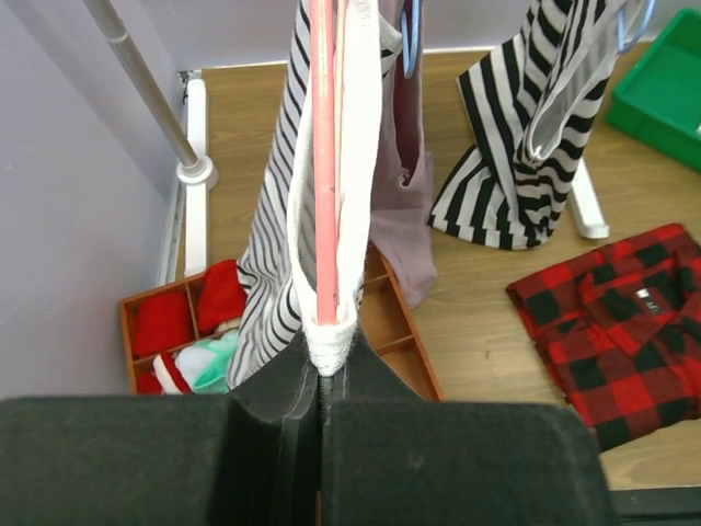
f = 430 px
Between pixel [462, 331] and pixel [168, 214], the lens is nearest to pixel [462, 331].
Looking through the camera, pixel [555, 32] is about 55.3 cm away.
From where the picture was taken, pixel [651, 433] is about 49.7 cm away.
In this image, the depth of pixel [227, 87] is roughly 74.9 cm.
The depth of pixel [620, 422] exceeds that of pixel [302, 366] by 39.5 cm.
Measured point to point, pixel [462, 331] and pixel [227, 87] are 57.3 cm apart.
